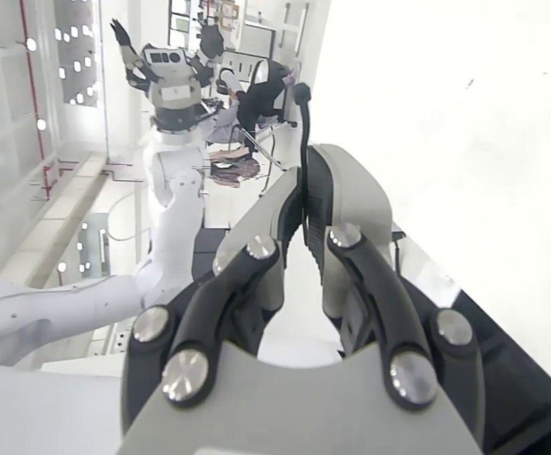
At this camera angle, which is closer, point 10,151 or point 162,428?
point 162,428

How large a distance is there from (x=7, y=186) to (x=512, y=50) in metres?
7.537

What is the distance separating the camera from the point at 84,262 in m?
6.732

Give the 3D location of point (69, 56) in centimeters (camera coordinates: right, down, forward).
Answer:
(-419.6, -352.2, 596.1)

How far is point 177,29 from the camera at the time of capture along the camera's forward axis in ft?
18.832

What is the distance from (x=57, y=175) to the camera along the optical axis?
678.5cm

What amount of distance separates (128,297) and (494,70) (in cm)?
60.8

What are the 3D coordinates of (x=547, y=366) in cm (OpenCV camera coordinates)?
(22.9, 11.2, 26.1)

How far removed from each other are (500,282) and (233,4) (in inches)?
126.85

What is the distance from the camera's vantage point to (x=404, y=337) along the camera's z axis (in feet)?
0.223

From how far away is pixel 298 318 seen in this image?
105.28 inches

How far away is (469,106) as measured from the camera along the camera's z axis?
29.5 centimetres

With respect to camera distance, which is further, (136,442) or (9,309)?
(9,309)

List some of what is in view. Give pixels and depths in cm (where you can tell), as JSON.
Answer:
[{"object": "table", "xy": [522, 32], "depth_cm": 23.1}, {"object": "zip tie", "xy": [304, 122]}]

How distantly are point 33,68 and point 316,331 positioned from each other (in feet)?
23.650

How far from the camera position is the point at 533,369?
2.022 feet

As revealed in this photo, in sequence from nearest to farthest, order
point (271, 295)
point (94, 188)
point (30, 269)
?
point (271, 295), point (30, 269), point (94, 188)

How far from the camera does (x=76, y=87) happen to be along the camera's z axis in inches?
246.85
